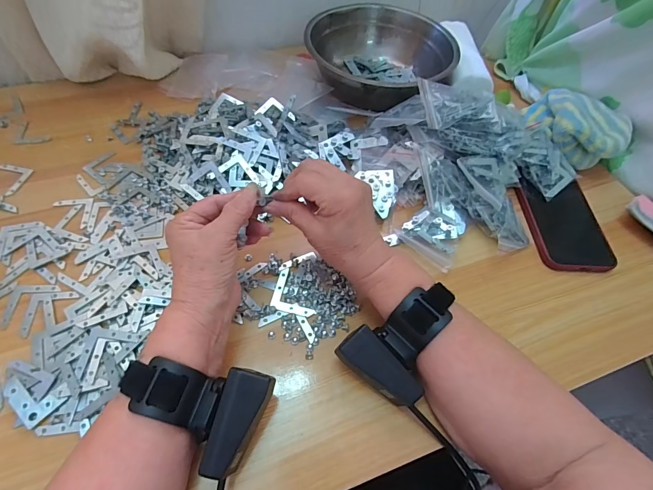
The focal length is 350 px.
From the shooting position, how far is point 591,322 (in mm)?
356

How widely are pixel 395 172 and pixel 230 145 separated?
0.650 ft

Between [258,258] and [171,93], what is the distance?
316mm

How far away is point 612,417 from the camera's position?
3.338 feet

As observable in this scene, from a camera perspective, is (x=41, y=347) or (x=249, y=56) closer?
(x=41, y=347)

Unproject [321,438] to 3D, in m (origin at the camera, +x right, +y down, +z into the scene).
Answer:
(-0.004, 0.156, 0.275)

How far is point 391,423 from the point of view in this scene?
0.941ft

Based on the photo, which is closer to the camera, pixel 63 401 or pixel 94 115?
pixel 63 401

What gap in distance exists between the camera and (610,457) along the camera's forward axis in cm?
22.7

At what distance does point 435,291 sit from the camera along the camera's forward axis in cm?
29.2

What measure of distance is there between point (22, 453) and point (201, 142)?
32.7cm

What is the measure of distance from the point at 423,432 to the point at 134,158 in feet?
1.43

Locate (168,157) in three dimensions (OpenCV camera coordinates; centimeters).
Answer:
(-19.7, -10.7, 42.3)

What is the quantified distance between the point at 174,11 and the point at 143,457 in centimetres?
54.9

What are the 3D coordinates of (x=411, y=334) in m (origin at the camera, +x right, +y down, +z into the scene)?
(0.067, 0.071, 0.275)

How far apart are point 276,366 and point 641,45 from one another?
21.59 inches

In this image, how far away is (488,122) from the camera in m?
0.40

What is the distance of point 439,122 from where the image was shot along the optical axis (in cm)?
38.9

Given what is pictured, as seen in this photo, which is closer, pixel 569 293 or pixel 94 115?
pixel 569 293

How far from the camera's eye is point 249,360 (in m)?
0.30

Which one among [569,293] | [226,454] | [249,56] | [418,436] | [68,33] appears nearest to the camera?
[226,454]

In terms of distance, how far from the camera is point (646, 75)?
438 mm

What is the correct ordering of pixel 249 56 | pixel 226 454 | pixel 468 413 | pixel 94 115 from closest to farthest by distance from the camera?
pixel 226 454 < pixel 468 413 < pixel 94 115 < pixel 249 56
